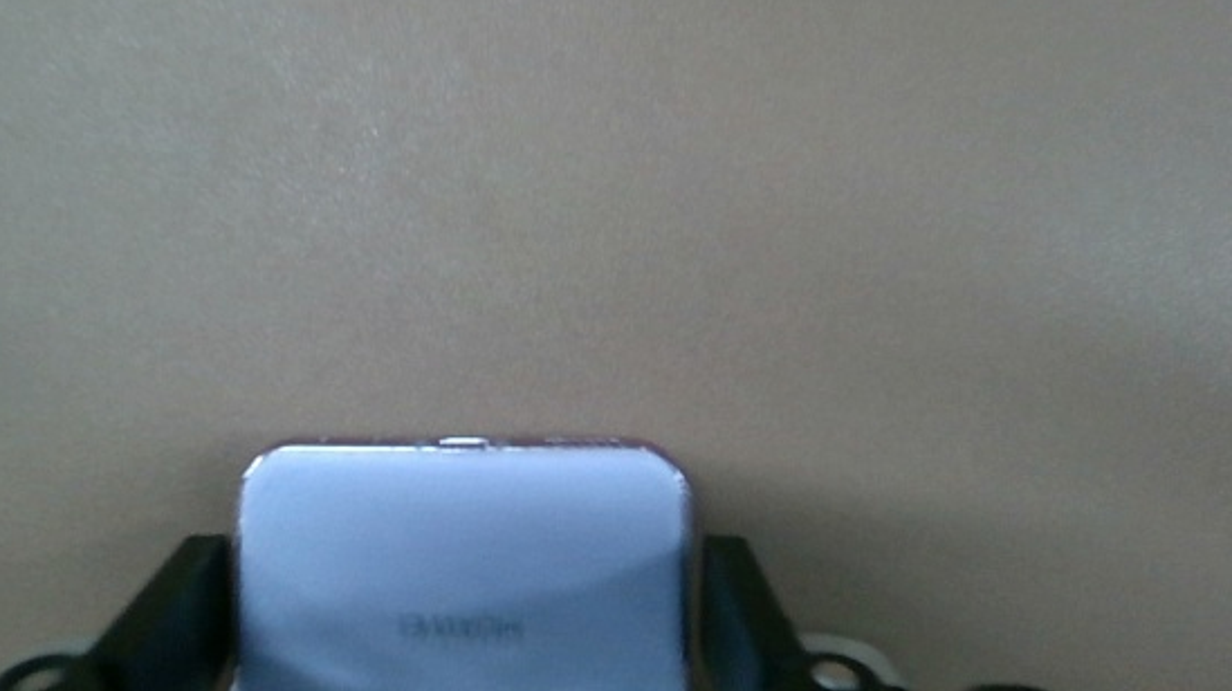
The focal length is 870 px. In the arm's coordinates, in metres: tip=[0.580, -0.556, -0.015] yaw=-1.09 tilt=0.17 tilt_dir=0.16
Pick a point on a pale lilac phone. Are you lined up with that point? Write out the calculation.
Pale lilac phone: at (465, 606)
Where the gripper would land: (466, 562)
Gap right in the image ≈ 0.001 m
Gap up in the image ≈ 0.006 m, after correcting for the viewing angle (in raw pixels, the point is below the landing spot)
Image right, in the arm's axes = (cos(yaw), sin(yaw)) = (cos(-1.09), sin(-1.09)) = (0.462, -0.887)
Image up, in the arm's axes = (-sin(yaw), cos(yaw)) = (0.887, 0.462)
Move = gap right × image right + gap up × image up = 0.001 × (0.462, -0.887) + 0.006 × (0.887, 0.462) = (0.006, 0.002) m
Target = tip + move = (0.580, -0.556) + (0.006, 0.002) = (0.586, -0.554) m
Distance to move = √(0.006² + 0.002²) = 0.006 m
Lined up (within 0.02 m)? 0.006 < 0.02, so yes
